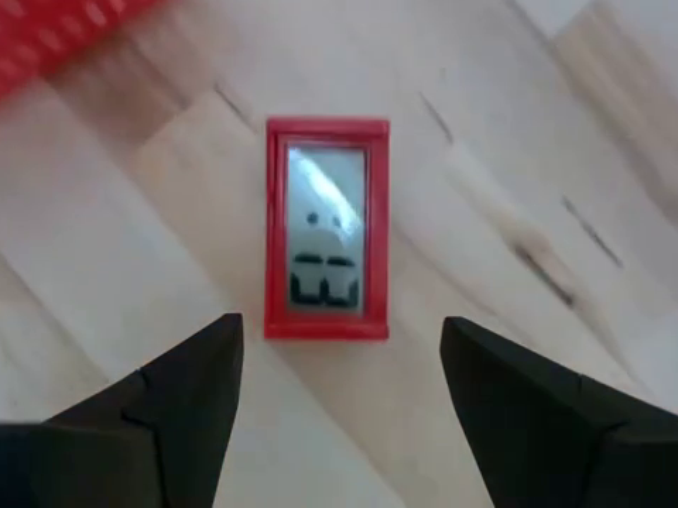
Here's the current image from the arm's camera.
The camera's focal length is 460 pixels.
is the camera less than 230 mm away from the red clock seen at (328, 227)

Yes

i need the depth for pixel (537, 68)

About 158 mm

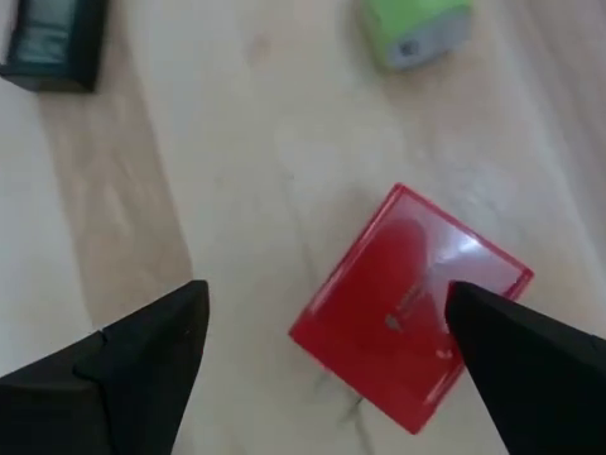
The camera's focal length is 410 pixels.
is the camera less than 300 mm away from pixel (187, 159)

Yes

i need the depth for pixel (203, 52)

About 132 mm

